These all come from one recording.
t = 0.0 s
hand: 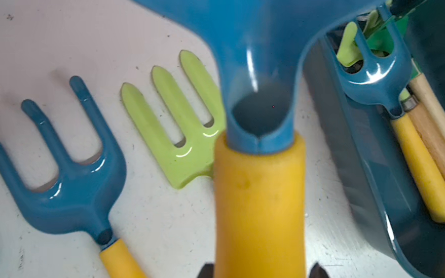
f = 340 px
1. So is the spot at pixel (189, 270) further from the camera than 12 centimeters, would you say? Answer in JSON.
{"answer": true}
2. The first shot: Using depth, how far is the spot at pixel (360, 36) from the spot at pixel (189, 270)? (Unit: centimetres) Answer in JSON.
{"answer_cm": 23.3}
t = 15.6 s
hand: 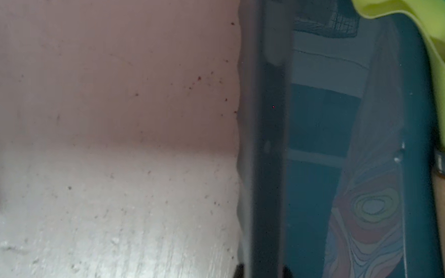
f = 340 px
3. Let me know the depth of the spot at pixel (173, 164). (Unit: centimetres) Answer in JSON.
{"answer_cm": 12.4}
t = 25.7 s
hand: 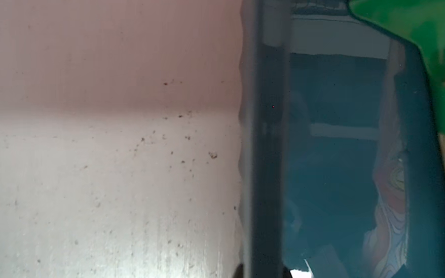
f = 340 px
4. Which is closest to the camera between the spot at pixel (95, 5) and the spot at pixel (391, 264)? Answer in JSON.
{"answer": "spot at pixel (95, 5)"}
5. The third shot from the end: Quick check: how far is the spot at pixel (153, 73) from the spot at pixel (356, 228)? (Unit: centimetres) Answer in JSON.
{"answer_cm": 21.9}
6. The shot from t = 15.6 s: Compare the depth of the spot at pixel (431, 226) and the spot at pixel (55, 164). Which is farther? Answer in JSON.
{"answer": "spot at pixel (431, 226)"}
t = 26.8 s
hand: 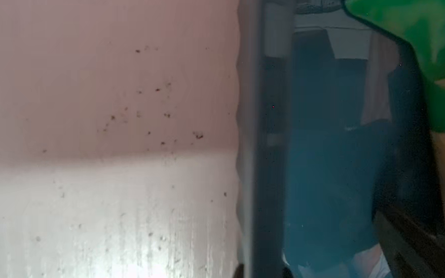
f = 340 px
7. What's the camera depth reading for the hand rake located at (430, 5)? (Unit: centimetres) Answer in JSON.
{"answer_cm": 12.4}
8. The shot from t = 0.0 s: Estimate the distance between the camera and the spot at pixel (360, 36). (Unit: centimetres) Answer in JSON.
{"answer_cm": 29.0}
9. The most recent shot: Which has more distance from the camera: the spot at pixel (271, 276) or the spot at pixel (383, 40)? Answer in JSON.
{"answer": "spot at pixel (383, 40)"}
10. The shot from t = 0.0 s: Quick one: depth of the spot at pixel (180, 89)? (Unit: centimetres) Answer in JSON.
{"answer_cm": 28.4}
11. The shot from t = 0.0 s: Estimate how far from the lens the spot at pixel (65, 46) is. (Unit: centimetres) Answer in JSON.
{"answer_cm": 26.7}
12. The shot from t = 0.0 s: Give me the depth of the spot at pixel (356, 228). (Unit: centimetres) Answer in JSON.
{"answer_cm": 30.9}
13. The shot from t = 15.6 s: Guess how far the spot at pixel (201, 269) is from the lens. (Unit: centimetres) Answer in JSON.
{"answer_cm": 13.9}
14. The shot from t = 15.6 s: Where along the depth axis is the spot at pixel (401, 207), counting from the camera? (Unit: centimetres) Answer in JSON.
{"answer_cm": 14.6}
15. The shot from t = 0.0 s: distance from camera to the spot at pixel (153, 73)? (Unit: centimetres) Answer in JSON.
{"answer_cm": 27.8}
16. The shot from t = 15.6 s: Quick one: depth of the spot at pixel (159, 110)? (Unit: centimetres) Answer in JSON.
{"answer_cm": 11.7}
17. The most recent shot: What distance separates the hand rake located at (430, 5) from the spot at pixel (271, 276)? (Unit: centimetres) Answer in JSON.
{"answer_cm": 11.9}
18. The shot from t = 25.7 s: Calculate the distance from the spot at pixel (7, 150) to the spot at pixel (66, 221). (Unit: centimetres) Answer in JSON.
{"answer_cm": 3.0}
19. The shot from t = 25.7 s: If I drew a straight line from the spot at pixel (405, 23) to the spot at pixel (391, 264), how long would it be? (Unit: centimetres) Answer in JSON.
{"answer_cm": 10.7}
